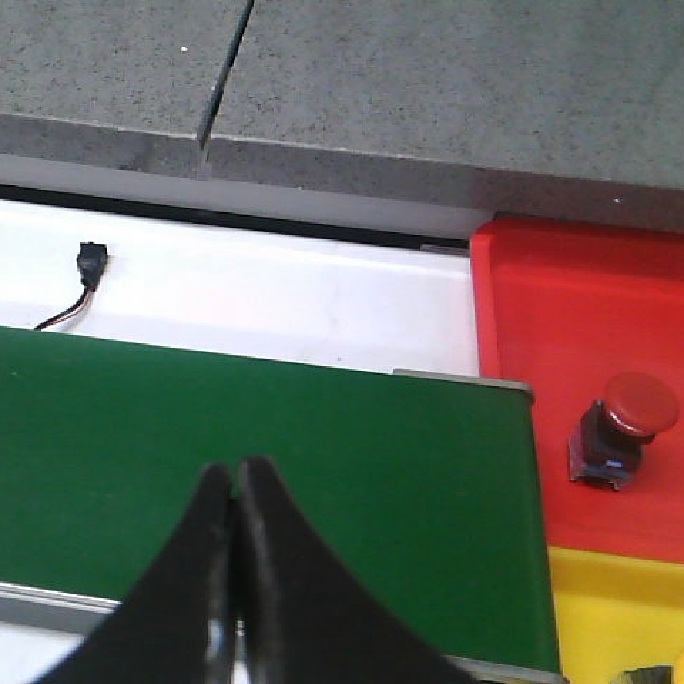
Looking down the gripper's axis, how far ahead of the tips is the yellow tray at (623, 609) in cm? Return JSON.
=> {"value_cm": 19.6}
For the tool to point directly at the yellow tray, does it move up or down in the camera picture? Return JSON.
=> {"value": "down"}
How far forward along the tool axis does the red button sit relative to the gripper's fingertips in cm? Return JSON.
=> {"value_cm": 23.1}
Left/right offset of the yellow tray with respect to the end effector in cm? Return JSON. Count right as positive.
=> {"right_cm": 20.6}
